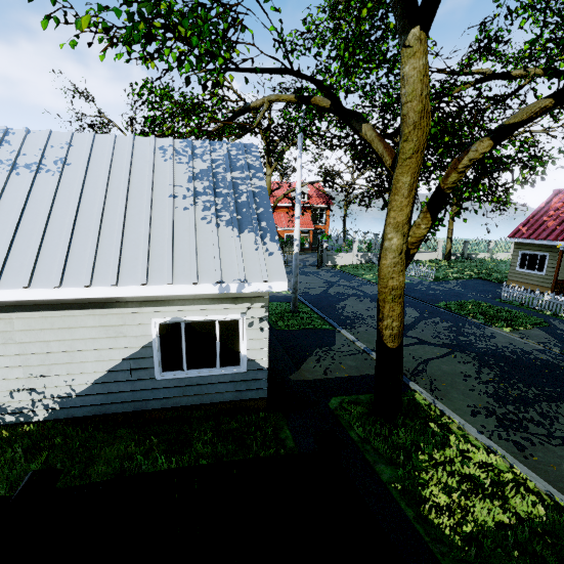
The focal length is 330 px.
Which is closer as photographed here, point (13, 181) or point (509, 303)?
point (13, 181)

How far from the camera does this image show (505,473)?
633 cm

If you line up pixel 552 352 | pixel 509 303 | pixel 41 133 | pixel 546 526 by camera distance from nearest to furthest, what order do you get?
pixel 546 526
pixel 41 133
pixel 552 352
pixel 509 303

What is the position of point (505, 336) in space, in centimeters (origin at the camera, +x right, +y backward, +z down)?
(937, -1413, 231)

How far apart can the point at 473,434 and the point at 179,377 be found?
6.72 meters

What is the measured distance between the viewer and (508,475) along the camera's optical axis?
6245 mm

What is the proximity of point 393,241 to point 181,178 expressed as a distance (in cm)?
517

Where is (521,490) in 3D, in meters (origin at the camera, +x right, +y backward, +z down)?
(4.26, -5.87, 3.73)

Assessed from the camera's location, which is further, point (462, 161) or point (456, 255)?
point (456, 255)

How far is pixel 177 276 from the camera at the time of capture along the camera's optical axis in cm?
635

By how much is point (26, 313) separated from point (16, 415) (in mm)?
2200

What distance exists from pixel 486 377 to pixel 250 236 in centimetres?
858

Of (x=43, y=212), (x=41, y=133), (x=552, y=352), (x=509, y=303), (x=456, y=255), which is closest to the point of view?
(x=43, y=212)

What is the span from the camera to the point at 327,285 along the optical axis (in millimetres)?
23693

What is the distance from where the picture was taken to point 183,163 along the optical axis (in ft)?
27.5

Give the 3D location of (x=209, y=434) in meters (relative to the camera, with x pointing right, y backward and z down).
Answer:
(-1.51, -6.55, 3.15)

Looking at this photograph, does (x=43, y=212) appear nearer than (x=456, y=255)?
Yes

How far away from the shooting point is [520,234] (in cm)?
2320

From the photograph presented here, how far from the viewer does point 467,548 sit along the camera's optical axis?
467 centimetres

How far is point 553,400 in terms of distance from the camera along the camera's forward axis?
9.04 m

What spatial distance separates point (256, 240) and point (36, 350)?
498 centimetres

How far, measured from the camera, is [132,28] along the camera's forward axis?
4.39 meters

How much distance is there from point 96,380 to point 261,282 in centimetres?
405
